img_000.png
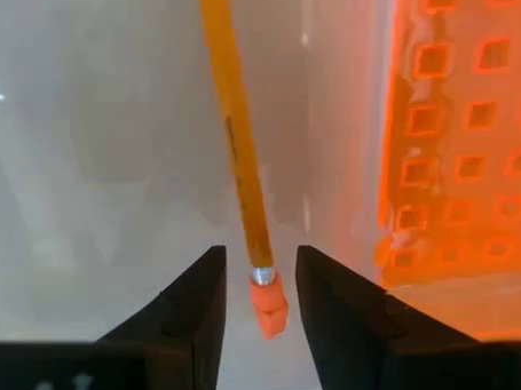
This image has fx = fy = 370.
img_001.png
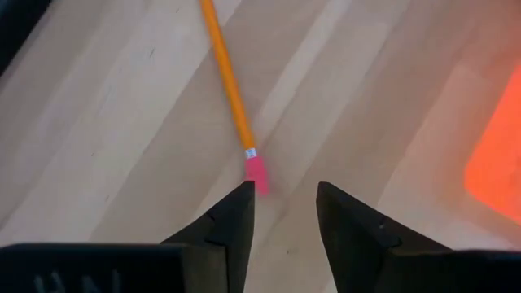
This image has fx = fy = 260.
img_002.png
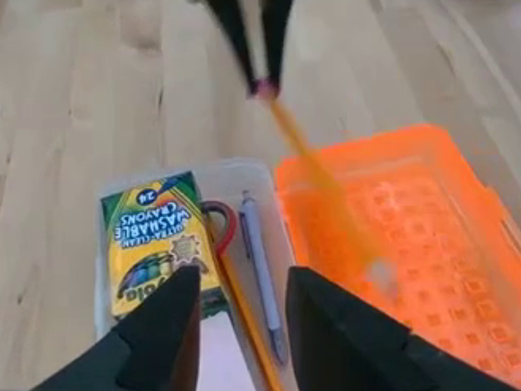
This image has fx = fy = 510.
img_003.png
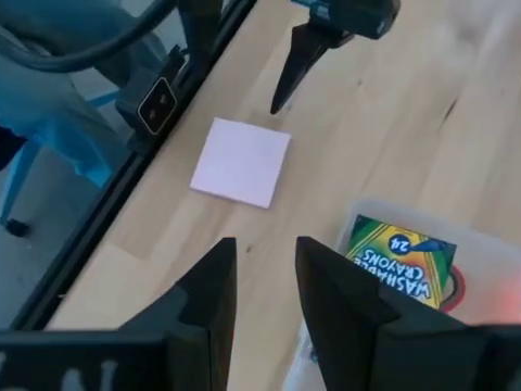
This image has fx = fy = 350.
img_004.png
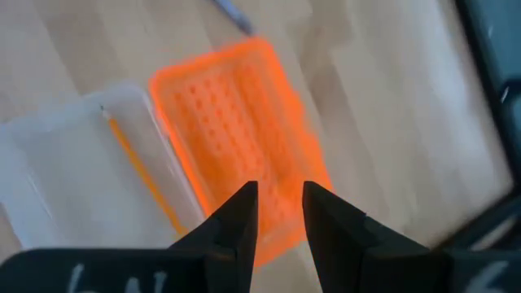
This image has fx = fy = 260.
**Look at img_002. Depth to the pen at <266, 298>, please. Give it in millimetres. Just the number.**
356

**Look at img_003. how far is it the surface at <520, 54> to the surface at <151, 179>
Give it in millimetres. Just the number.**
382

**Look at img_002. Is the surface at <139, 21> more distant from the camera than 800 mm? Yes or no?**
no

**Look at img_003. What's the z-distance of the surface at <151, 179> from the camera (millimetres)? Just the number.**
333

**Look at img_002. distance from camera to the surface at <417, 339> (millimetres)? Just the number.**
76

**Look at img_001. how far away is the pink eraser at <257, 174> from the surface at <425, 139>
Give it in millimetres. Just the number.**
114

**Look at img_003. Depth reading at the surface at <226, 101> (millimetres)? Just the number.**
357

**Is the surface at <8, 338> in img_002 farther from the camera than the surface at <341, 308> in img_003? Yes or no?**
yes

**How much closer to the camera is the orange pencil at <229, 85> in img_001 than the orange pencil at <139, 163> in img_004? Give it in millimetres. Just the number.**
103

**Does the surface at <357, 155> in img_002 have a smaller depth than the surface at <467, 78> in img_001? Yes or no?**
no

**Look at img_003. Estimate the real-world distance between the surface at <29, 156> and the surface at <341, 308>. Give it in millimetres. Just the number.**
1302

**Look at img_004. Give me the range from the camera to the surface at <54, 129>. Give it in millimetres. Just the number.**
247

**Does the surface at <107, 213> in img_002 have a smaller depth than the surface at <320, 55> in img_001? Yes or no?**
no

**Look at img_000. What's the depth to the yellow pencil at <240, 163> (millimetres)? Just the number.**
107

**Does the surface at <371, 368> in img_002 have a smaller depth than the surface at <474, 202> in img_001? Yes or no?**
yes

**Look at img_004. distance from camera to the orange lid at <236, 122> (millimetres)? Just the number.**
296

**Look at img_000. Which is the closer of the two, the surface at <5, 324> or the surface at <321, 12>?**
surface at <321, 12>

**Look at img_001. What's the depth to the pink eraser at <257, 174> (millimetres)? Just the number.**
163

